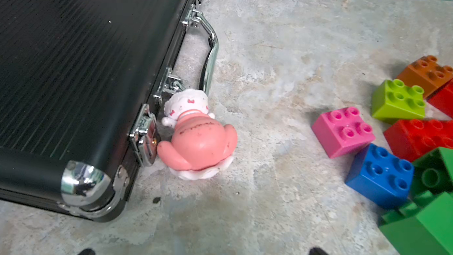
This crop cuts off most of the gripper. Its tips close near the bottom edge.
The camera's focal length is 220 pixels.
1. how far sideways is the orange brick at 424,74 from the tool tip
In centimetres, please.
22.1 cm to the right to line up with the orange brick at 424,74.
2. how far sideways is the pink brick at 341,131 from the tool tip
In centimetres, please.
11.1 cm to the right to line up with the pink brick at 341,131.
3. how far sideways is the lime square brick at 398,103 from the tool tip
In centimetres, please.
17.6 cm to the right to line up with the lime square brick at 398,103.
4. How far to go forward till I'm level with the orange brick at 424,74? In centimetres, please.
I'd say 15.4 cm.
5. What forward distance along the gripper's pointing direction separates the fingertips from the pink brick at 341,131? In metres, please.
0.092 m forward.
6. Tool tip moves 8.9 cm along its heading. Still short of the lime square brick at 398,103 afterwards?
yes
